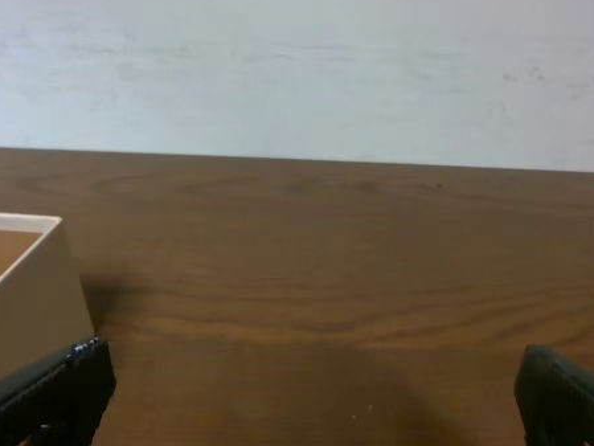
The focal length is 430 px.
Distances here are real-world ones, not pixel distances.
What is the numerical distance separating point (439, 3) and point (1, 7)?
1.692ft

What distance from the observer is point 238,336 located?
0.326m

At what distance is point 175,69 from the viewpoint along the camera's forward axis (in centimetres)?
53.9

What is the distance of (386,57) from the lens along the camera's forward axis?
1.739ft

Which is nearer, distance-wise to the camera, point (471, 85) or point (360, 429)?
point (360, 429)

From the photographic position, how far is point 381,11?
0.502 metres

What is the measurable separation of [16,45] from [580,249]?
0.693 m

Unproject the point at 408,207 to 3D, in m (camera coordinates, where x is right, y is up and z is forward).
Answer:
(0.133, 0.019, 0.508)

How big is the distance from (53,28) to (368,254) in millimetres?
459

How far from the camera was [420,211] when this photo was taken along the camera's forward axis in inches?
19.66

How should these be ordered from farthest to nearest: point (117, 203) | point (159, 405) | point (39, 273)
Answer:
point (117, 203)
point (159, 405)
point (39, 273)

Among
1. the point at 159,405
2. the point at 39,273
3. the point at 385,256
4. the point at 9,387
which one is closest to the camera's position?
the point at 9,387

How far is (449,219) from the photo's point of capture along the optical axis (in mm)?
487

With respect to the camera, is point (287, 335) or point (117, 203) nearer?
point (287, 335)

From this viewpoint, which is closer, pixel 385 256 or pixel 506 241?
pixel 385 256

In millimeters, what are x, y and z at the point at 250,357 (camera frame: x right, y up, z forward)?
(-33, -96, 309)

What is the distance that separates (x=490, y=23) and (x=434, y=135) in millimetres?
151

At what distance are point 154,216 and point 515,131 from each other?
484 mm

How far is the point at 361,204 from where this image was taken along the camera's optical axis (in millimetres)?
507

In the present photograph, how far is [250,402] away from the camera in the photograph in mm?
278

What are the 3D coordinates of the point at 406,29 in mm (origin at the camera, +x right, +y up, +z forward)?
(134, 234, 512)

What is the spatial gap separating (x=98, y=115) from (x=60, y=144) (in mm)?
76

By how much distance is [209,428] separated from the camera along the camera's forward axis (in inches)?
10.32
